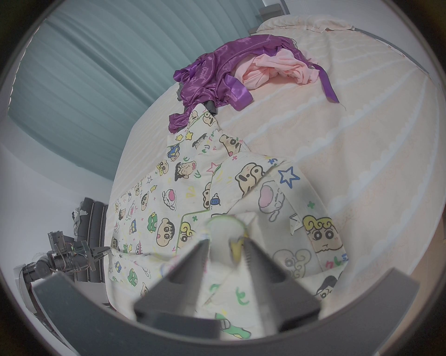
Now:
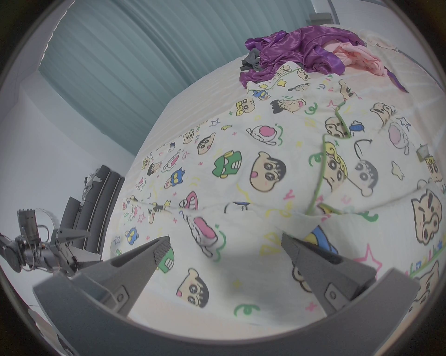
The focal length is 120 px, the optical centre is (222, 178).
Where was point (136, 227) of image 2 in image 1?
[119, 261]
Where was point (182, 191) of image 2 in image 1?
[136, 238]
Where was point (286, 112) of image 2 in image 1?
[180, 179]
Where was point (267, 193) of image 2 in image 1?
[165, 247]
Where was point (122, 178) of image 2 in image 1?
[106, 206]
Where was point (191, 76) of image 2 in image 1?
[148, 97]
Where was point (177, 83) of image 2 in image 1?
[137, 105]
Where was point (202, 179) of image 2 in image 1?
[143, 232]
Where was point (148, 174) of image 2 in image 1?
[119, 218]
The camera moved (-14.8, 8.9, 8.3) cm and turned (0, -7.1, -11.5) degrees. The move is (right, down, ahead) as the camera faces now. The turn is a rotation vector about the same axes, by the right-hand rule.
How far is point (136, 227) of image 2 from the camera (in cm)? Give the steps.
Same point in image 1: (119, 261)
Lens distortion: too large to triangulate
Depth ≈ 20.1 cm
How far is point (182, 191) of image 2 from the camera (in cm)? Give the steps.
Same point in image 1: (136, 238)
Lens distortion: too large to triangulate
Depth ≈ 18.8 cm
